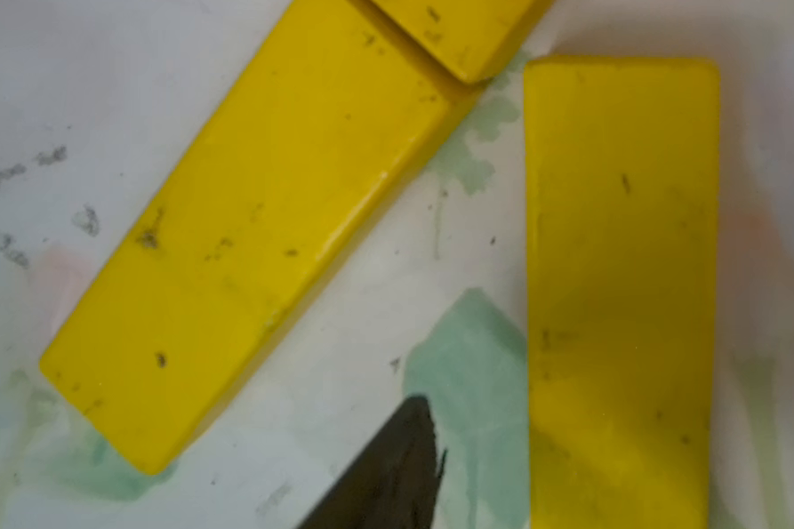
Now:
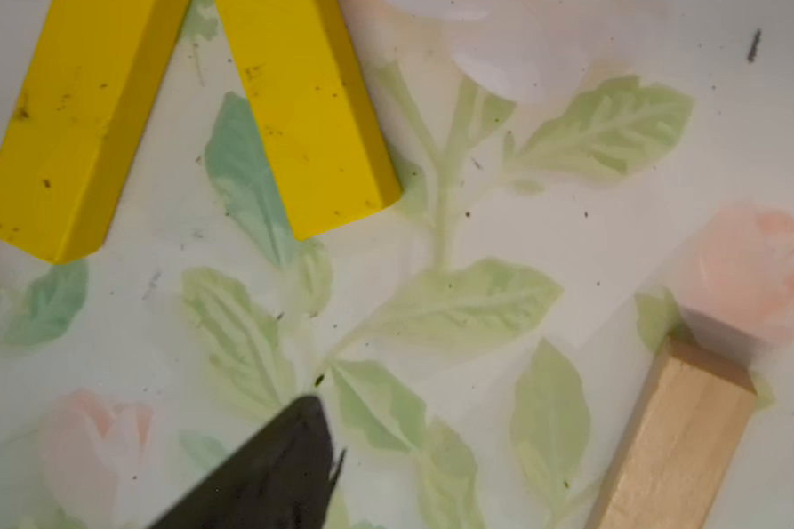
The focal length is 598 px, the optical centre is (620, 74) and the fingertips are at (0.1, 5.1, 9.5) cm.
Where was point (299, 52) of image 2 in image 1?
[649, 344]
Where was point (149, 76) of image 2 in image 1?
[360, 229]
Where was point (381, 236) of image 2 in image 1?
out of view
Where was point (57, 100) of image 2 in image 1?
[210, 244]
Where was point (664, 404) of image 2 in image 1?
out of view
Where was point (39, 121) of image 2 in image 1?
[173, 261]
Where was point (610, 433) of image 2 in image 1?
out of view
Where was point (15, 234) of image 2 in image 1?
[96, 408]
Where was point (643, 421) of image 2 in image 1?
out of view
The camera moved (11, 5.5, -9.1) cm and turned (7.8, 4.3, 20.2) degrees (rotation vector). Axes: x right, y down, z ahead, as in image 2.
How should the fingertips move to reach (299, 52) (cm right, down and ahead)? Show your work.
Same point in image 1: (649, 344)
Lens distortion: small
Without the rotation = (649, 344) rotated by (-7.8, -4.3, -20.2) degrees = (718, 424)
Disparity in x = 718 - 299 = 419 px
Pixels from centre = 718 - 620 = 98 px
Depth = (focal length × move right - pixels from centre × move ahead) / disparity = (598 × 11 - 98 × (-9.1)) / 419 = (6578 - (-891.8)) / 419 = 7469.8 / 419 = 17.8 cm
Right of the camera = (x - centre x) × depth / focal length = (299 - 620) × 17.8 / 598 = -9.6 cm
Down from the camera = (y - centre y) × depth / focal length = (52 - 74) × 17.8 / 598 = -0.7 cm
From the fingertips = (right, down, depth) - fingertips = (-9.6, -0.7, 17.8) - (0.1, 5.1, 9.5) = (-9.7, -5.8, 8.3) cm
Would closing now pinch that exact spot? no
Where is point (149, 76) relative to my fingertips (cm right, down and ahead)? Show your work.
Same point in image 1: (360, 229)
Lens distortion: small
Without the rotation = (360, 229) rotated by (-7.8, -4.3, -20.2) degrees = (381, 423)
Disparity in y = 423 - 76 = 347 px
Pixels from centre = 423 - 74 = 349 px
Depth = (focal length × move down - pixels from centre × move ahead) / disparity = (598 × 5.5 - 349 × (-9.1)) / 347 = (3289 - (-3175.9)) / 347 = 6464.9 / 347 = 18.6 cm
Right of the camera = (x - centre x) × depth / focal length = (149 - 620) × 18.6 / 598 = -14.6 cm
Down from the camera = (y - centre y) × depth / focal length = (76 - 74) × 18.6 / 598 = 0.1 cm
From the fingertips = (right, down, depth) - fingertips = (-14.6, 0.1, 18.6) - (0.1, 5.1, 9.5) = (-14.7, -5.0, 9.1) cm
Would closing now pinch that exact spot? no
